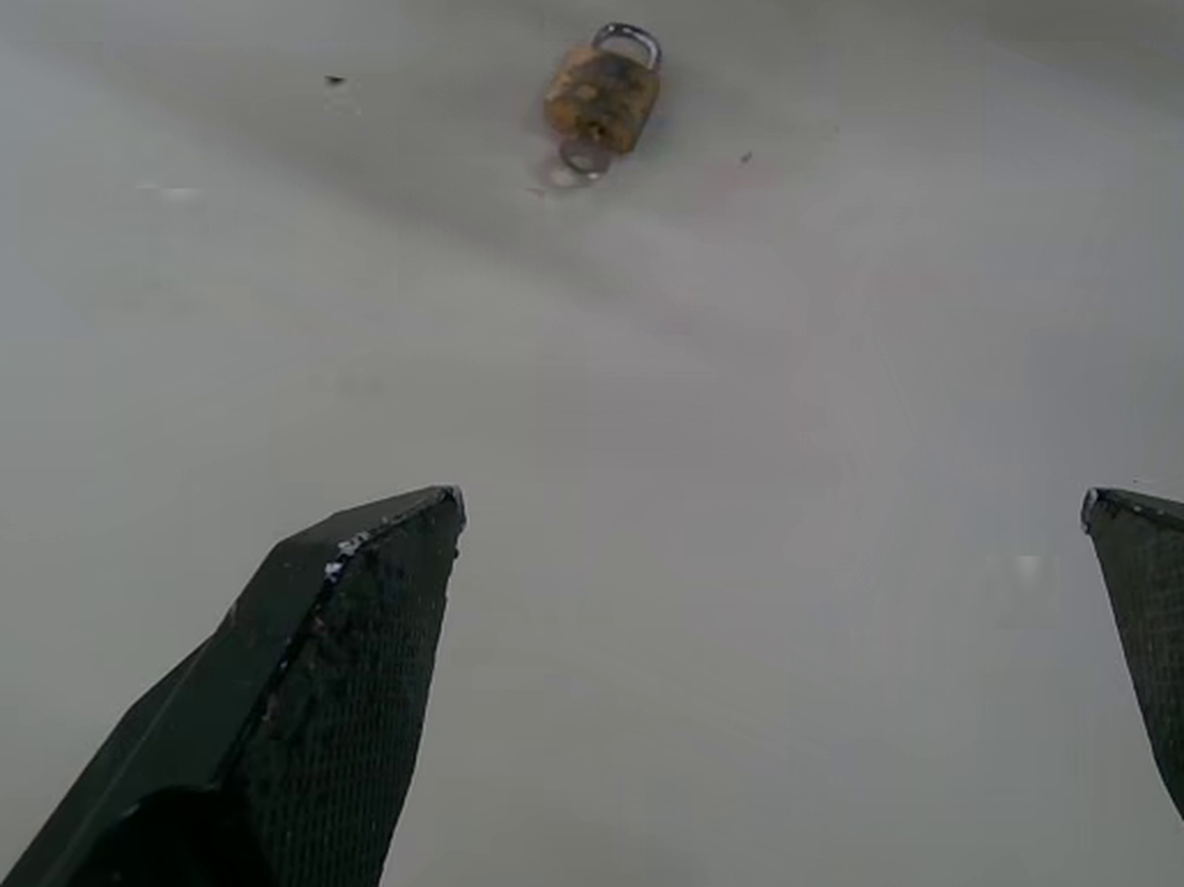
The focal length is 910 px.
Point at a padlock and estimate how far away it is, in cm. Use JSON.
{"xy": [601, 97], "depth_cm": 21.4}
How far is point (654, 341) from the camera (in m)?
0.20
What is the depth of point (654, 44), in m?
0.24
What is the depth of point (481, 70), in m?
0.22
